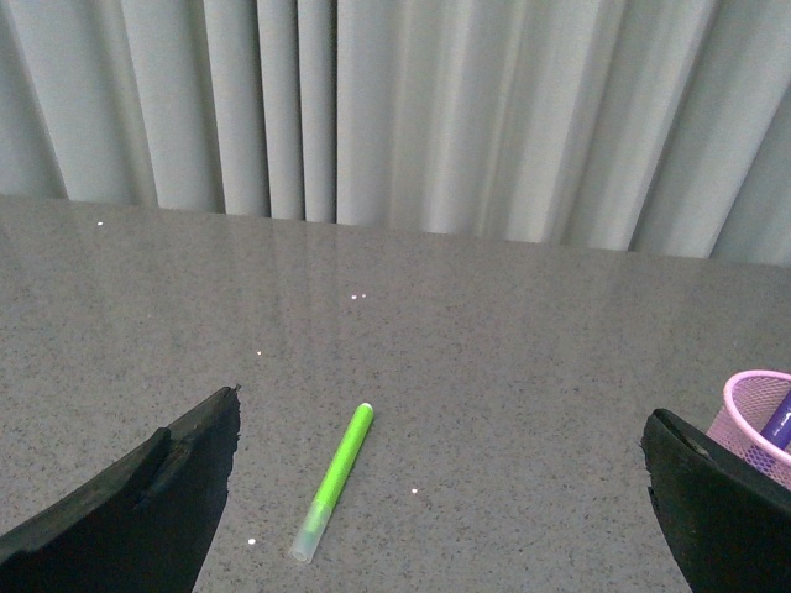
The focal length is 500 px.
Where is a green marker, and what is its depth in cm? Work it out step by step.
Location: (335, 479)
Endpoints: (297, 560), (370, 404)
Span in pixels = sqrt((370 - 297)**2 + (560 - 404)**2) = 172 px
Real span ~ 13.0 cm
Depth = focal length * real span / span in pixels = 500 * 13.0 / 172 = 37.8 cm
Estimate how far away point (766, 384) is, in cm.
34.1
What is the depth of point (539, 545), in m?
0.32
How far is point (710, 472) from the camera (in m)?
0.08
